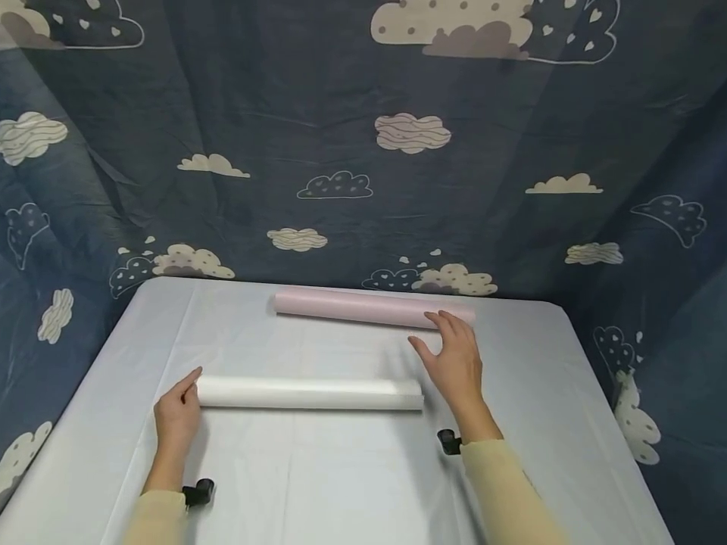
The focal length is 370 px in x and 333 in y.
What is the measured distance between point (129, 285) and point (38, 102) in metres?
0.450

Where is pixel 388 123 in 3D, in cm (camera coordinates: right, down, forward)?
(3.8, -25.9, 57.8)

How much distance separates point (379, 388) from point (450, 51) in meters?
0.579

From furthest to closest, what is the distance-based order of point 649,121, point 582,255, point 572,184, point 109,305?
point 582,255, point 109,305, point 572,184, point 649,121

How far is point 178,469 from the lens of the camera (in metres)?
0.493

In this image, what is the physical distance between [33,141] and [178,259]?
0.366m

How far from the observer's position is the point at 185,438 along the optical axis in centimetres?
52.2

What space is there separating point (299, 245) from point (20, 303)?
47.3cm

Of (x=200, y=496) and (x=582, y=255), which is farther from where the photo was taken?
(x=582, y=255)

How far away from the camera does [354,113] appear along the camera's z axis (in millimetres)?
554

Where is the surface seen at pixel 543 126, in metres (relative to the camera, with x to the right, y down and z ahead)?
(0.265, -0.243, 0.576)

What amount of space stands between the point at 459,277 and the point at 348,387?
0.377m

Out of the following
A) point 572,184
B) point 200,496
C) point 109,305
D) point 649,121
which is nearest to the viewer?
point 200,496

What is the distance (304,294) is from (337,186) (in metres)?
0.276

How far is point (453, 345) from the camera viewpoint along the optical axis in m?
0.570

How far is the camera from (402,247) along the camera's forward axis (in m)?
0.789

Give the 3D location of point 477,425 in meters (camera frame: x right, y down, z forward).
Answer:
(0.151, 0.228, 0.510)

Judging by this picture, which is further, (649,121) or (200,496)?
(649,121)

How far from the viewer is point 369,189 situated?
0.673m

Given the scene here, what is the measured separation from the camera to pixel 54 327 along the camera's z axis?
558mm

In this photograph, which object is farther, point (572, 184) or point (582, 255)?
point (582, 255)

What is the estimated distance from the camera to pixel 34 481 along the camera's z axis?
523 millimetres

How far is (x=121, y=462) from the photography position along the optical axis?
21.95 inches
